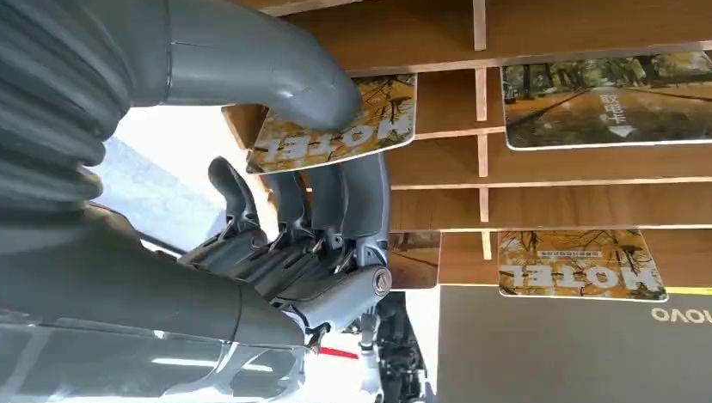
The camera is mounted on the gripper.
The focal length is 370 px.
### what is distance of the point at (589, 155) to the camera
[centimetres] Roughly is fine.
15 centimetres

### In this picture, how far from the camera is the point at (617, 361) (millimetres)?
249 millimetres

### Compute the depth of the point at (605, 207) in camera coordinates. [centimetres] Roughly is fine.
16 centimetres

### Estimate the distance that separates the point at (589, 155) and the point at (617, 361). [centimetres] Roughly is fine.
19 centimetres

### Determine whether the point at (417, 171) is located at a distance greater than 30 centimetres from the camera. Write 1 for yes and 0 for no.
0

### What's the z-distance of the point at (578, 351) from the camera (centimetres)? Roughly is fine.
26 centimetres

